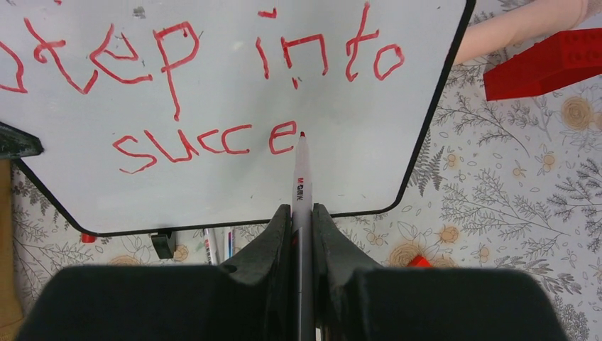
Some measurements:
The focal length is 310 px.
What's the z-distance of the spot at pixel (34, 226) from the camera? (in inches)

11.7 in

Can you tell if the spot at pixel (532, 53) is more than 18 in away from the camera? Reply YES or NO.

NO

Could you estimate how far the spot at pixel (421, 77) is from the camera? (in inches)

7.9 in

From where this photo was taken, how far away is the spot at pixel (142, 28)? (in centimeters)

15.8 cm

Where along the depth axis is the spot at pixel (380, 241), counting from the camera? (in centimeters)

32.5 cm

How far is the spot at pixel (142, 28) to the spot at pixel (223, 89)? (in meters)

0.052 m

